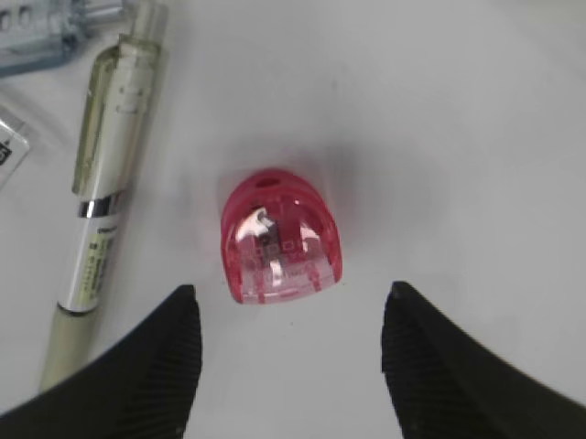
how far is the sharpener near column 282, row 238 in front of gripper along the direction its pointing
18 millimeters.
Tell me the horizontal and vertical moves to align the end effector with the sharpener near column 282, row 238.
Left: 2 millimeters; up: 8 millimeters.
